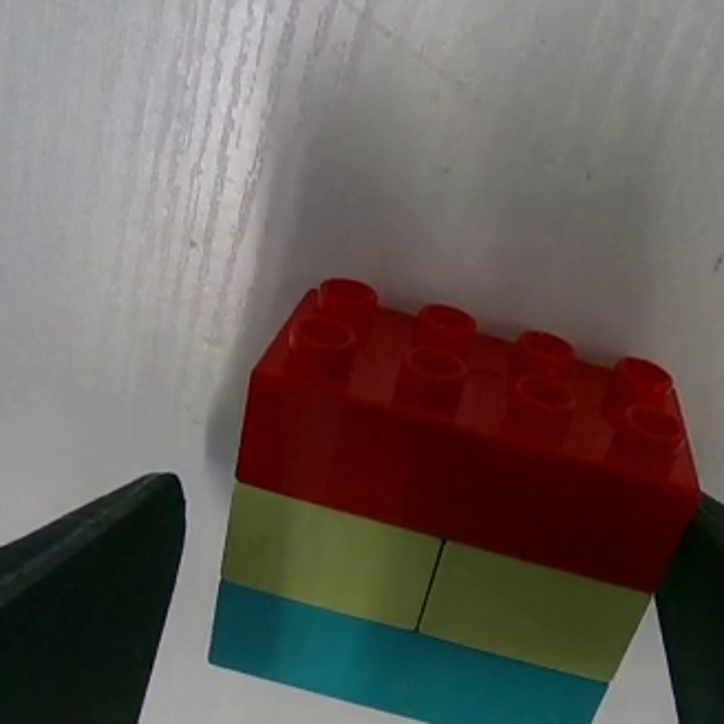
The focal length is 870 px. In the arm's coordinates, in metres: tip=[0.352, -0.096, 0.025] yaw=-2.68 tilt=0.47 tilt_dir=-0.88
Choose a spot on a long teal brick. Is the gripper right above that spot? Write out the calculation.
Long teal brick: pixel (301, 645)
Spot straight below the gripper: (409, 498)
Offset right in the picture ≈ -0.013 m
Offset up in the picture ≈ -0.013 m
Picture right, in the arm's axes = (cos(yaw), sin(yaw)) = (cos(-2.68), sin(-2.68)) = (-0.895, -0.445)
Picture up, in the arm's axes = (-sin(yaw), cos(yaw)) = (0.445, -0.895)
Move = offset right × picture right + offset up × picture up = -0.013 × (-0.895, -0.445) + (-0.013) × (0.445, -0.895) = (0.006, 0.017) m
New position = tip + move = (0.352, -0.096) + (0.006, 0.017) = (0.358, -0.079) m
Length of the move = √(0.006² + 0.017²) = 0.018 m
Lined up (within 0.02 m)? 0.018 < 0.02, so yes
